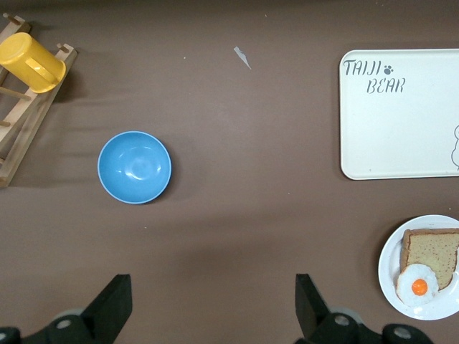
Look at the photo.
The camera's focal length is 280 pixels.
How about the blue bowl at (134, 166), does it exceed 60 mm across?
Yes.
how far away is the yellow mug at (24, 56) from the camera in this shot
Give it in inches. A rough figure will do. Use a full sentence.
The depth of the yellow mug at (24, 56) is 17 in.
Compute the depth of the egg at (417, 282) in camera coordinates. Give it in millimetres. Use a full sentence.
From the viewpoint of this photo, the egg at (417, 282) is 555 mm away.
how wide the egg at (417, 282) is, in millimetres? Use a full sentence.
The estimated width of the egg at (417, 282) is 83 mm.
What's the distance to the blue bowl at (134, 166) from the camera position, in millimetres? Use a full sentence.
The camera is separated from the blue bowl at (134, 166) by 547 mm.
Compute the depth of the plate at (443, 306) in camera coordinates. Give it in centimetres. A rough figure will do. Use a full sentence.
In this image, the depth of the plate at (443, 306) is roughly 57 cm.
